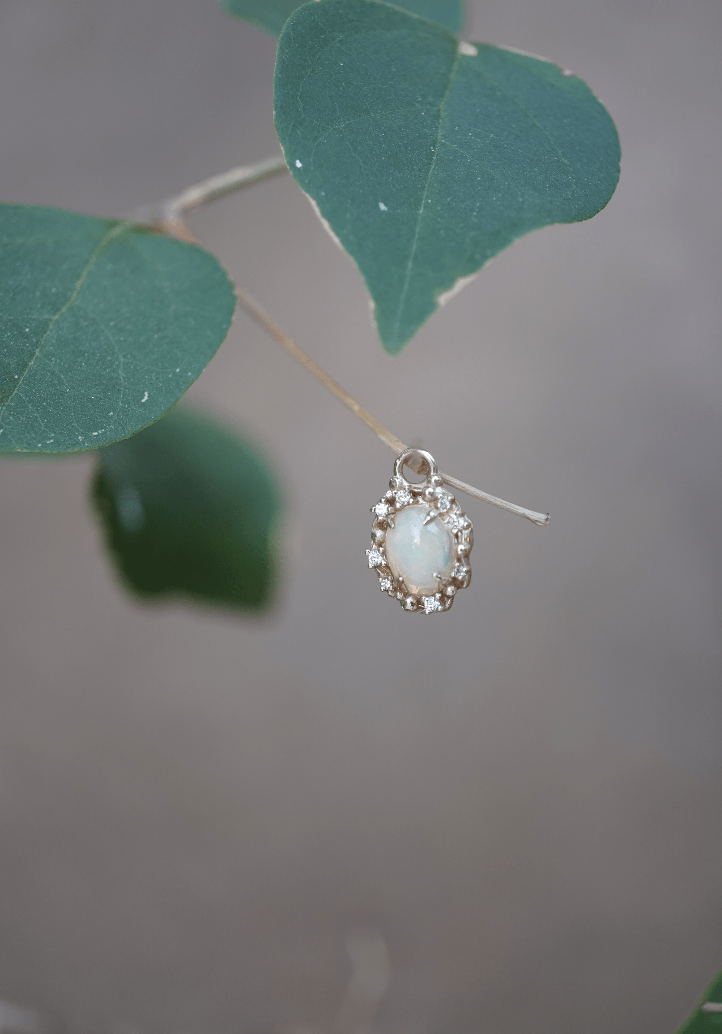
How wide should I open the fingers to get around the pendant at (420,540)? About 0.9 cm, judging by the image.
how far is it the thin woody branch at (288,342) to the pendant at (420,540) It's about 2.1 cm.
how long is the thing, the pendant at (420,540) Estimated 1.4 cm.
